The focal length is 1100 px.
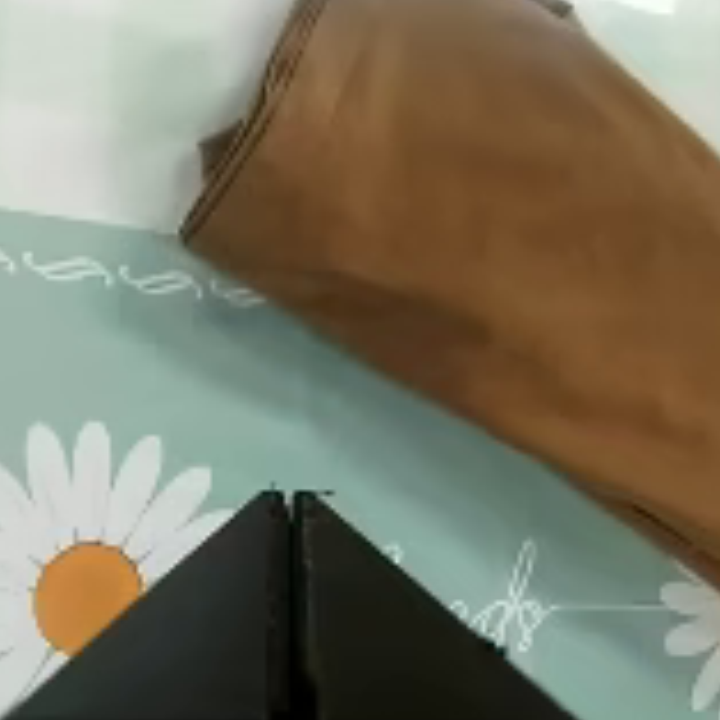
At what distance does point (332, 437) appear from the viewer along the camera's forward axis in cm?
41.5

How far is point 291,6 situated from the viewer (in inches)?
17.21

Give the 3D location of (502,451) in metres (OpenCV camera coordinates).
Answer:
(0.058, 0.037, 0.452)

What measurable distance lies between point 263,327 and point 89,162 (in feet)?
0.284

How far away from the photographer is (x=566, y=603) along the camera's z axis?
17.90 inches

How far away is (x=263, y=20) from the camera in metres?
0.430

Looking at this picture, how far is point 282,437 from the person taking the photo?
405 mm

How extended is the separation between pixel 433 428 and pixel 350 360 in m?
0.044

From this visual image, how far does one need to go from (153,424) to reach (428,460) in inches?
4.45

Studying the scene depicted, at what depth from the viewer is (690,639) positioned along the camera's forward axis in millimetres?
483

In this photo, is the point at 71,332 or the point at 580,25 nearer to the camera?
the point at 71,332

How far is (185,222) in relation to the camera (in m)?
0.388

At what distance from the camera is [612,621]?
46.4cm

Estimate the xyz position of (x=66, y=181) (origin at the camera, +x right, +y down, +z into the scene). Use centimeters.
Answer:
(-10.3, -6.3, 38.1)

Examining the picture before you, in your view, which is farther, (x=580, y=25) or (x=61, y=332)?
(x=580, y=25)

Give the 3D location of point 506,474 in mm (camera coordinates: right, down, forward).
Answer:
(59, 47, 451)

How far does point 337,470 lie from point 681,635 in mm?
179

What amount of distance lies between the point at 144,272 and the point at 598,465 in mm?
187

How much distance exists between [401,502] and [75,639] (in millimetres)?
134

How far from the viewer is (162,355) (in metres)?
0.388
